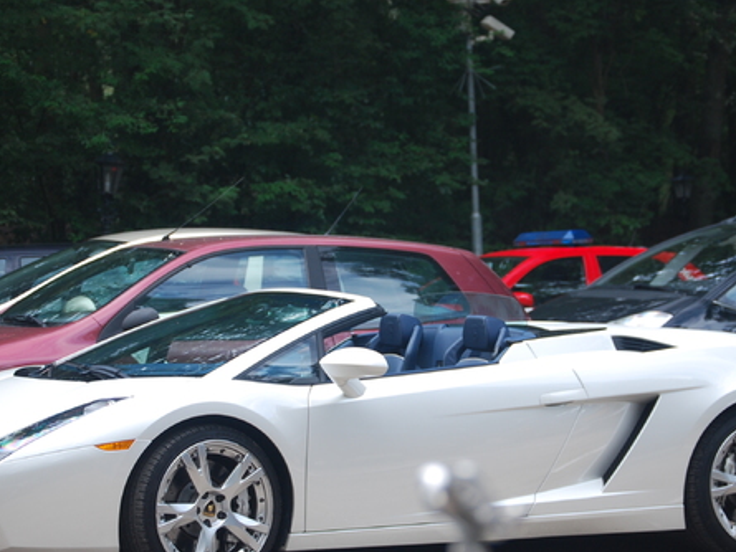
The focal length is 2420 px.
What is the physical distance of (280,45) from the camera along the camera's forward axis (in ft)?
147

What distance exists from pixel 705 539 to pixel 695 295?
8.24 m

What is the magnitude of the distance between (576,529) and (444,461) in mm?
992

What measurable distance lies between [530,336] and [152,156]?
28.6 metres

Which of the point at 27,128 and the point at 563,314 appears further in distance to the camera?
the point at 27,128

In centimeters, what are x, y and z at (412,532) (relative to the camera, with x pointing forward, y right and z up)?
(1068, 20, -114)

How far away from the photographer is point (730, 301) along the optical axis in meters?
19.3

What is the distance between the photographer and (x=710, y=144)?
60501mm

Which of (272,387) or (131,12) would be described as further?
(131,12)

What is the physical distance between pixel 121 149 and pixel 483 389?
2937 centimetres

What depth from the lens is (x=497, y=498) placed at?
10.9m

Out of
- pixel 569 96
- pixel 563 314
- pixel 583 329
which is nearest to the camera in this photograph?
pixel 583 329

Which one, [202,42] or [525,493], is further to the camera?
[202,42]

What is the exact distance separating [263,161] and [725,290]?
24102mm

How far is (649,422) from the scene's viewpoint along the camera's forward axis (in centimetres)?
1136

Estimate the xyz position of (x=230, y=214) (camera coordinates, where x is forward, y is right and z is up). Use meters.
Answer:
(41.88, -2.37, 1.07)

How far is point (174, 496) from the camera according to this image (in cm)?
1008

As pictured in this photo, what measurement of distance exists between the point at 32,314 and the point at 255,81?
29.9 meters

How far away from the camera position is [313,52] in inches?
1759

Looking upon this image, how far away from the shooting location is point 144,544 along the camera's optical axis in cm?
985

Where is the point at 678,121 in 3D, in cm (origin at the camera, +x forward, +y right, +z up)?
(6764, 867, 431)

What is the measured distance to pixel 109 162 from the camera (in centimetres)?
3741

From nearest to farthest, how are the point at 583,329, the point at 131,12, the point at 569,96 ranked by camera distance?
the point at 583,329, the point at 131,12, the point at 569,96
